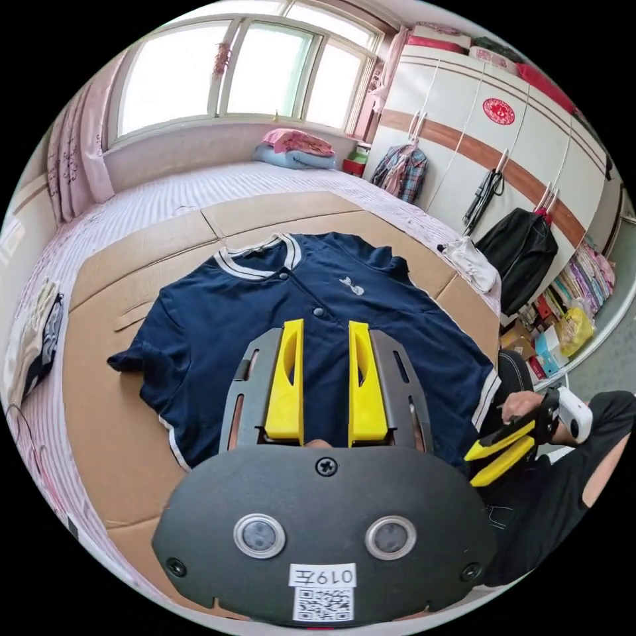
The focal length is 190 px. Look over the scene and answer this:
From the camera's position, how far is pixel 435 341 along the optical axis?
13.30 inches

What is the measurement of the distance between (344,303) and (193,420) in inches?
11.76

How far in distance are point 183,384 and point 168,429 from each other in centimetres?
6.3

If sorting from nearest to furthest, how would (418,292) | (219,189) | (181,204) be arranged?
1. (418,292)
2. (181,204)
3. (219,189)

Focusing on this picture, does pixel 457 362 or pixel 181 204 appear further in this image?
pixel 181 204

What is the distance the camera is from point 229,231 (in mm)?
449

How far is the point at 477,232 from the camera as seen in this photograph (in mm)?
1308

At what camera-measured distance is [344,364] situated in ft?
0.877

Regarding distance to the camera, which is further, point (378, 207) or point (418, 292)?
point (378, 207)

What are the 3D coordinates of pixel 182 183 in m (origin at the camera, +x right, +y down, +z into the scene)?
(-0.831, -0.826, 0.737)

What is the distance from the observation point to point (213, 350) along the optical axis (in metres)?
0.244

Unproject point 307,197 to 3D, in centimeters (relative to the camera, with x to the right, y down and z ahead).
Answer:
(-5.9, -53.8, 70.4)

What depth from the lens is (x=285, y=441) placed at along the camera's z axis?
0.061m

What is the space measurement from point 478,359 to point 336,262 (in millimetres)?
408

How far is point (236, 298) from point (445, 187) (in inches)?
84.88

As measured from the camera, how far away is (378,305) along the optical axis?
36.0cm

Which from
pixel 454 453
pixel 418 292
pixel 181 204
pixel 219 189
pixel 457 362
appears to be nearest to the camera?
pixel 454 453

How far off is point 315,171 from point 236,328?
5.118 feet

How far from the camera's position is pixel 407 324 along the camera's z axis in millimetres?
349

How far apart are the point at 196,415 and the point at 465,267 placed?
0.951 meters

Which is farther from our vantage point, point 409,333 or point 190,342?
point 409,333

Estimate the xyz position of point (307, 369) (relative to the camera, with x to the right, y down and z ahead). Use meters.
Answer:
(-0.019, 0.065, 0.253)

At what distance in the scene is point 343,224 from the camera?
0.601m
